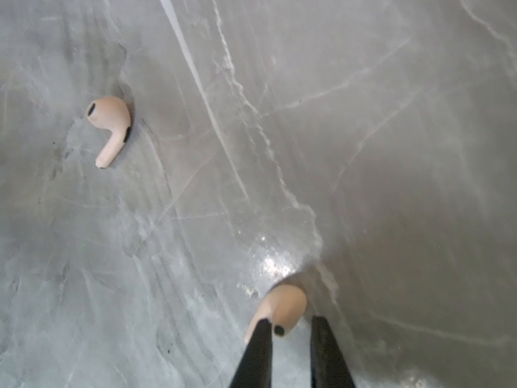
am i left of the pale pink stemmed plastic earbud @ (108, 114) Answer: Nope
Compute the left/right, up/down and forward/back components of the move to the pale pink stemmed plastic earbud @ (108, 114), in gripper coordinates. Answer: Left by 0.078m / up by 0.052m / forward by 0.060m
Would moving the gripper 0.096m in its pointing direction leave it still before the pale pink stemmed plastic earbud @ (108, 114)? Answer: Nope
